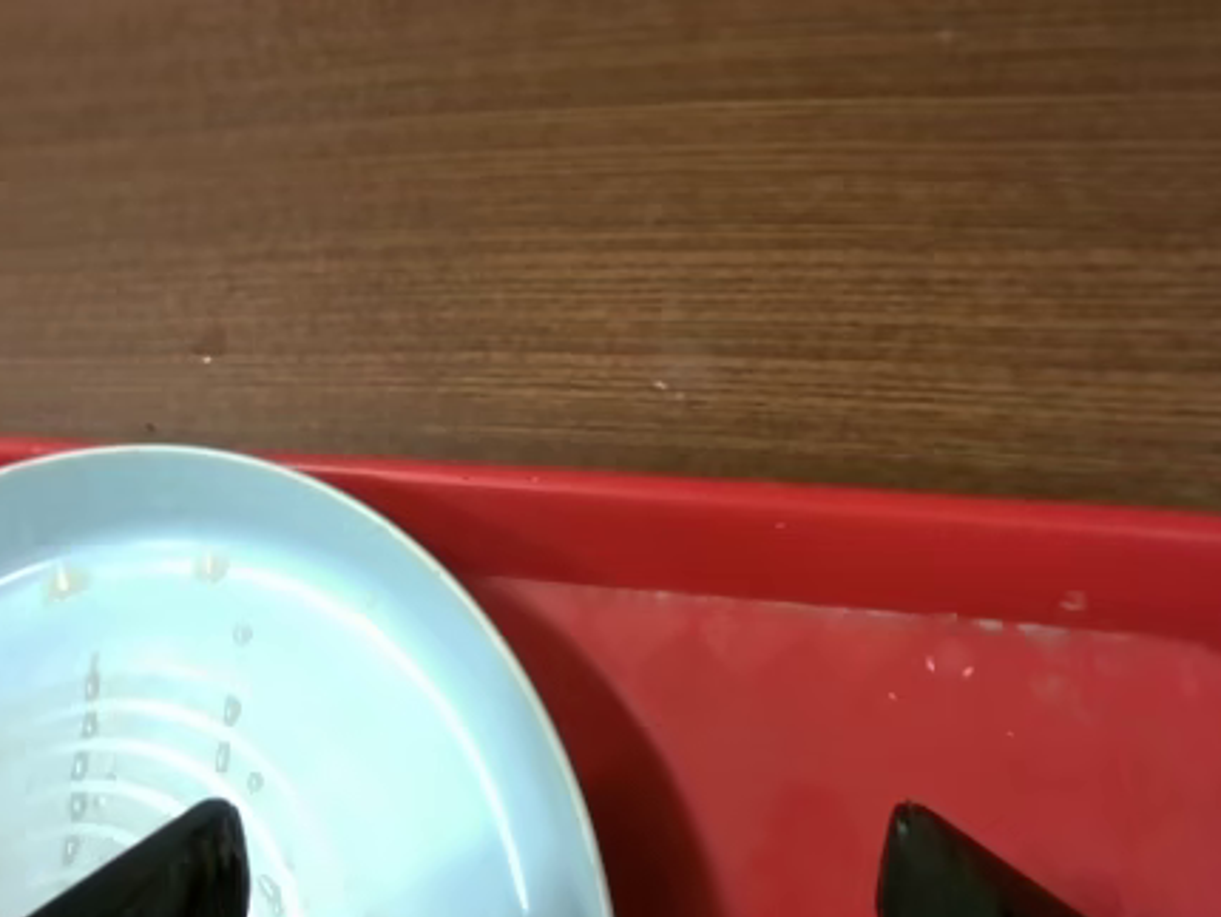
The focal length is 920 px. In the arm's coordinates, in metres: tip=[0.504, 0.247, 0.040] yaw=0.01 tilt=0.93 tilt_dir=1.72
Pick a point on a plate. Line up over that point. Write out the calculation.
Plate: pixel (132, 634)
Spot straight below the gripper: (599, 876)
Gap right in the image ≈ -0.088 m
Gap up in the image ≈ 0.044 m
Image right, in the arm's axes = (cos(yaw), sin(yaw)) = (cos(0.01), sin(0.01)) = (1.000, 0.010)
Image up, in the arm's axes = (-sin(yaw), cos(yaw)) = (-0.010, 1.000)
Move = gap right × image right + gap up × image up = -0.088 × (1.000, 0.010) + 0.044 × (-0.010, 1.000) = (-0.088, 0.043) m
Goal = tip + move = (0.504, 0.247) + (-0.088, 0.043) = (0.416, 0.290) m
Length of the move = √((-0.088)² + 0.043²) = 0.098 m
Lined up already (within 0.02 m)? 0.098 ≥ 0.02, so no
